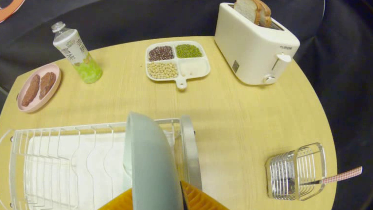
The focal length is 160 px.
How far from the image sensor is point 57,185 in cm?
21.7

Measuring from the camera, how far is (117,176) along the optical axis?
251 mm

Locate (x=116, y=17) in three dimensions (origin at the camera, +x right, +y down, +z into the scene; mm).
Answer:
(-222, -364, 428)

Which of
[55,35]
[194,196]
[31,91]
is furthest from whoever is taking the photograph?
[31,91]

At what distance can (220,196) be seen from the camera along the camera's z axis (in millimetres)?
247

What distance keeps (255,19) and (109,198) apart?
1.756 ft

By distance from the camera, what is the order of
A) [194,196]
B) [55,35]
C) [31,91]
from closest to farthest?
[194,196], [55,35], [31,91]

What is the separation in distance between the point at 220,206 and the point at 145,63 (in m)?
0.442

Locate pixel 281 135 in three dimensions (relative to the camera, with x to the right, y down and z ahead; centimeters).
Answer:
(23.1, 7.3, 32.0)

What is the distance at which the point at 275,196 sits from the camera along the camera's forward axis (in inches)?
8.51

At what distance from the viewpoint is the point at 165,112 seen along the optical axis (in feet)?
1.139

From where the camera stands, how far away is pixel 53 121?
31.7cm

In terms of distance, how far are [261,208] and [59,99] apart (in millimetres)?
626

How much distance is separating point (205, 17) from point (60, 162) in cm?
69.2

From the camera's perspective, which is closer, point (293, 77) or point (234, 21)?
point (234, 21)

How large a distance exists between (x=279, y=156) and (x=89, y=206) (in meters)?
0.397

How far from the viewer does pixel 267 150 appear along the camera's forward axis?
30.1 centimetres

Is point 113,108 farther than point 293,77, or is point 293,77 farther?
point 293,77

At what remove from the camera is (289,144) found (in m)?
0.305

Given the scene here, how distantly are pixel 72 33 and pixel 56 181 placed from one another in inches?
15.49

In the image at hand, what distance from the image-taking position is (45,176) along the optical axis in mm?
222

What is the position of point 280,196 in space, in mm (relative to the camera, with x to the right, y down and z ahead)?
(187, 181, 202)

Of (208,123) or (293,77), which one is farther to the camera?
(293,77)
